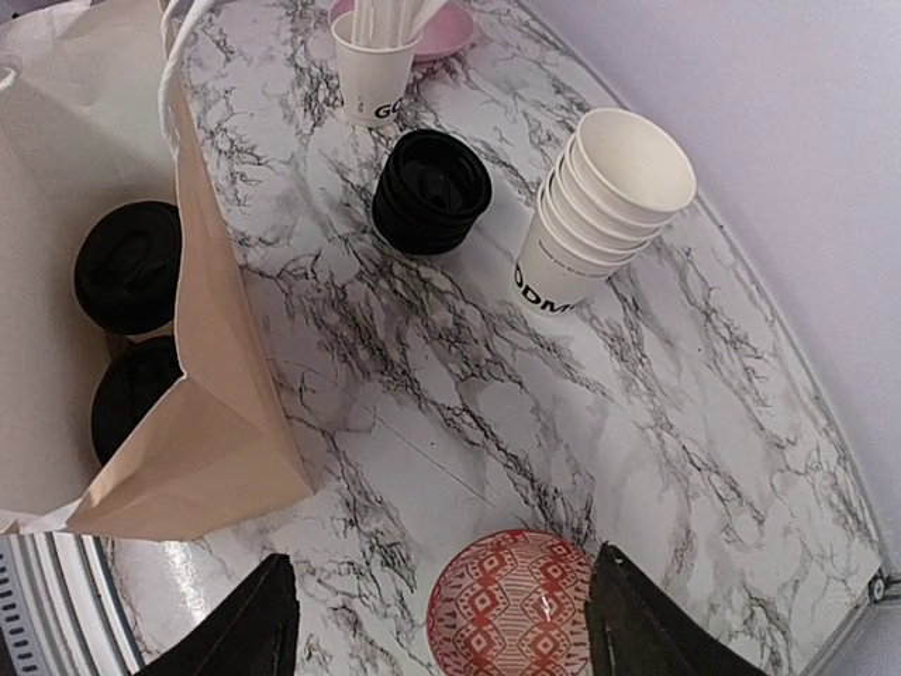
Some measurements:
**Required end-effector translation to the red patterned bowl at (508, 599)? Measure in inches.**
Right: 2.0 inches, then down: 8.6 inches, then forward: 5.3 inches

